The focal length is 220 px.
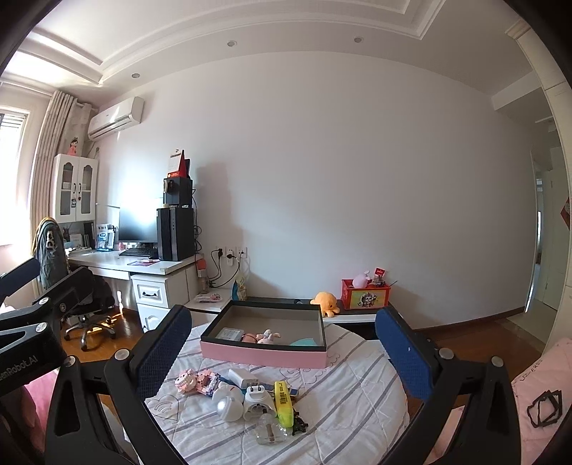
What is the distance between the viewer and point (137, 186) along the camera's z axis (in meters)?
1.726

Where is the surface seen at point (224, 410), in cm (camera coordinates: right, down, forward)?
(-8.8, 25.3, 26.0)

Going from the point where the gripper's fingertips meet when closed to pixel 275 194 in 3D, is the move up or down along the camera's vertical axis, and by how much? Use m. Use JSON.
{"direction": "up", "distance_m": 0.418}

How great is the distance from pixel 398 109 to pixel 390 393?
6.665ft

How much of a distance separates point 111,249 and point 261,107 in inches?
77.88

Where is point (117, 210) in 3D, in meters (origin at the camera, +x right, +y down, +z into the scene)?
(-1.700, -0.356, 1.786)

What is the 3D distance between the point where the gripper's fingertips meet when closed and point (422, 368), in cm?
8.6

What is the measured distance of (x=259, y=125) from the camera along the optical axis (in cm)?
158.4

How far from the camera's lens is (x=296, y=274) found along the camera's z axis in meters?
1.666

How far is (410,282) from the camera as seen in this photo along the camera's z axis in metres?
1.596

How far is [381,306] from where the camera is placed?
1.420 metres

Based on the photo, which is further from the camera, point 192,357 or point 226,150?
point 226,150

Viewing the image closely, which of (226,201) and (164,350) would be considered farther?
(226,201)

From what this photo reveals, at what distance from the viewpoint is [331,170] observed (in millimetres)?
1573

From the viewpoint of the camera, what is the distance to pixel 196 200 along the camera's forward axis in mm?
1681

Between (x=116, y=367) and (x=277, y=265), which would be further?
(x=277, y=265)

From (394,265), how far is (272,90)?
177.6 cm

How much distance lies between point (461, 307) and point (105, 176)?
3.965 metres

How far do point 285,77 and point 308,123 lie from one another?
1.744ft

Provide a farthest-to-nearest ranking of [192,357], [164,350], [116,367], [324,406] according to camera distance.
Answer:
1. [192,357]
2. [324,406]
3. [164,350]
4. [116,367]

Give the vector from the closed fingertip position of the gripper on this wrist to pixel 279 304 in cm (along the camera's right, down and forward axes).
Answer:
(-0.8, 14.7, 53.1)

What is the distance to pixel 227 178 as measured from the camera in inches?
64.73

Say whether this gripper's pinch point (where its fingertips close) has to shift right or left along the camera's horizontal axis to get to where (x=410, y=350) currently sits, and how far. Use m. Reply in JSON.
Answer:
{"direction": "right", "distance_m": 0.051}

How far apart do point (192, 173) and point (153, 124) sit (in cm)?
78.6

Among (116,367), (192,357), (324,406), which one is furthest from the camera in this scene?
(192,357)

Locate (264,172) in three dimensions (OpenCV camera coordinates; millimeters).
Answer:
(-132, -551, 1616)

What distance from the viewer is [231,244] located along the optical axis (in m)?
1.687
